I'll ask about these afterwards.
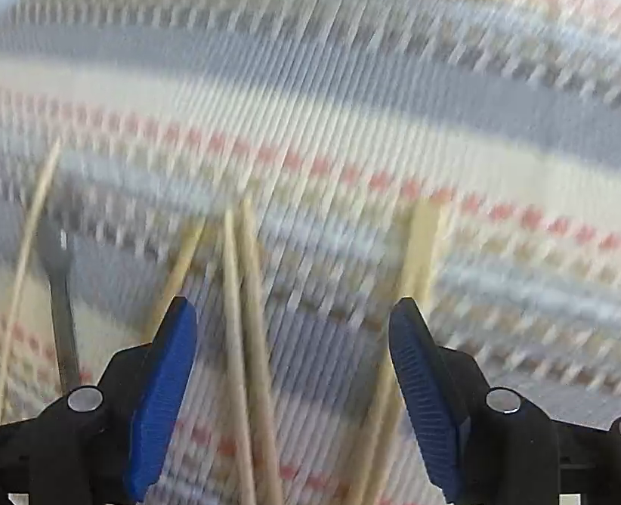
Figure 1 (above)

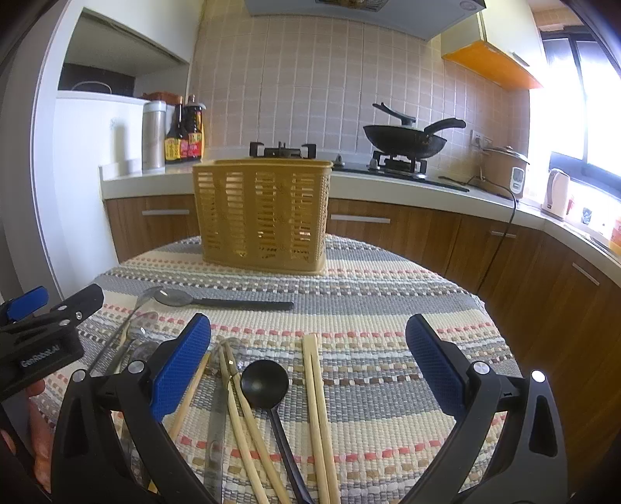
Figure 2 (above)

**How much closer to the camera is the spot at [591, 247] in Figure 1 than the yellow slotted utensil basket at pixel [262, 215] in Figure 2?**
4.7 in.

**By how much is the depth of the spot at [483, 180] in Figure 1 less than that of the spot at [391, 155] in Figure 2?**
23.3 in.

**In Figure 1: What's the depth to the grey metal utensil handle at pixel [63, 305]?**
Around 8.7 in.

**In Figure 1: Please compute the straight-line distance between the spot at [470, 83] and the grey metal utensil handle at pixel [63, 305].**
Around 9.2 in.

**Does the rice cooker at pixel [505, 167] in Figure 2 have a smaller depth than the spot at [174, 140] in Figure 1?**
Nope.

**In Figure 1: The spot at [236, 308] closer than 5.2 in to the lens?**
Nope.

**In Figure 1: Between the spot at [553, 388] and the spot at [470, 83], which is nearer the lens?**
The spot at [553, 388].

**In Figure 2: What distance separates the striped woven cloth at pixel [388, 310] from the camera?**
Around 10.4 in.

